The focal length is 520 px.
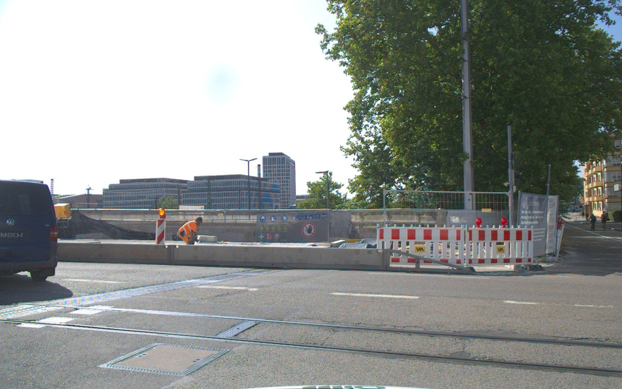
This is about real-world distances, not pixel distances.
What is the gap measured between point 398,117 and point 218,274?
12890 millimetres

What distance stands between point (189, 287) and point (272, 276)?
2.14m

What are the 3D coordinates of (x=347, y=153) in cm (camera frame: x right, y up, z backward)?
(172, 200, -2888)

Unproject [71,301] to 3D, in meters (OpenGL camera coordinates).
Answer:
(-3.97, -1.70, -8.49)

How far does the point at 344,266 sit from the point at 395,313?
611 centimetres

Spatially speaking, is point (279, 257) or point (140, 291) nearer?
point (140, 291)

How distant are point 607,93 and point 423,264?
1374 centimetres

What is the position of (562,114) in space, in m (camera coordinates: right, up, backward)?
(9.45, 2.82, -20.08)

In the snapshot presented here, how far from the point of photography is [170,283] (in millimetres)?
10525

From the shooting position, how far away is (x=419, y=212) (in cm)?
2234

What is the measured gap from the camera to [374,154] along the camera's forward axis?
27244 millimetres

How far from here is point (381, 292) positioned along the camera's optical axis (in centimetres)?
925

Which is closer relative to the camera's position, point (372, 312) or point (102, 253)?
point (372, 312)

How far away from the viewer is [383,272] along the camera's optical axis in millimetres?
12365

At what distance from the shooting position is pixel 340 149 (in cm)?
2849

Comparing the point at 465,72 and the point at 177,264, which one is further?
the point at 465,72

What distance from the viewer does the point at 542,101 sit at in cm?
2053

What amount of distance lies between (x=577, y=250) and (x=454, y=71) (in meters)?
8.66

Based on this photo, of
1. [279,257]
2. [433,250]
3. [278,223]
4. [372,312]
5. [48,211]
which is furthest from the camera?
[278,223]

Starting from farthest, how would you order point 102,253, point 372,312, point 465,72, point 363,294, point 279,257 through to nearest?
point 465,72 → point 102,253 → point 279,257 → point 363,294 → point 372,312

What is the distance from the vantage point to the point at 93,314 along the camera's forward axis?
7143mm

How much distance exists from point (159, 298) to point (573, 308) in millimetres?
6345

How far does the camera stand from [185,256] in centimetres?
1441
